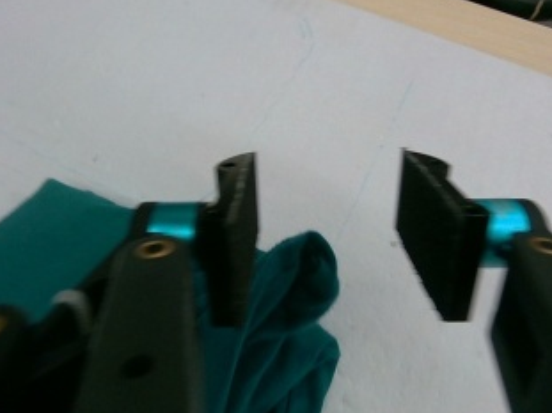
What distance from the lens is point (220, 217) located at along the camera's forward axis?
3.45 inches

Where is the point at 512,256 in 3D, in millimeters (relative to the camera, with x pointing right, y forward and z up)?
(46, 72, -10)

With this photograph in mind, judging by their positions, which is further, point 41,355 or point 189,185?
point 189,185

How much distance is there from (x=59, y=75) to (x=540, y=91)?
31.8 cm

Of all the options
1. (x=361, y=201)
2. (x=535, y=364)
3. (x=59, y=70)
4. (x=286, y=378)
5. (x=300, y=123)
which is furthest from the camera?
(x=59, y=70)

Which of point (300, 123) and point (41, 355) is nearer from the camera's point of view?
point (41, 355)

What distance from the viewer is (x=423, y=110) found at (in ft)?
0.781

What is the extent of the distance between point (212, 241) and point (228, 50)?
21.5 cm

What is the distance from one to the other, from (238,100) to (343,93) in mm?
67

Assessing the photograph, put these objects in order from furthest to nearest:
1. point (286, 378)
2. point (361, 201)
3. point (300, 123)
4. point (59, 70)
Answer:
point (59, 70), point (300, 123), point (361, 201), point (286, 378)

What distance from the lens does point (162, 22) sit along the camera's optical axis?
0.284 metres

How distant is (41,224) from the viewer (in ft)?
0.688

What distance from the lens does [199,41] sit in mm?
273

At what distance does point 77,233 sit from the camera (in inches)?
8.10

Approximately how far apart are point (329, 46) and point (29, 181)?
0.206m

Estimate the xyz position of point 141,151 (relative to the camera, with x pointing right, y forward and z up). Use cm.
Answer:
(-8.0, 23.4, 3.3)

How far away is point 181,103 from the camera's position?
0.249 m

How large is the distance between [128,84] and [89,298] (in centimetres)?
21.9

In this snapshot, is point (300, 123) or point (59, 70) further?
point (59, 70)

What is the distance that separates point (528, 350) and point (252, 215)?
0.222 feet

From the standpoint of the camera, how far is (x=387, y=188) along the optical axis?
0.215 m

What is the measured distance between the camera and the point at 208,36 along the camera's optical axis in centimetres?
27.5

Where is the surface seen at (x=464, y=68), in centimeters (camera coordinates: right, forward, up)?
(12.7, 25.1, 9.3)
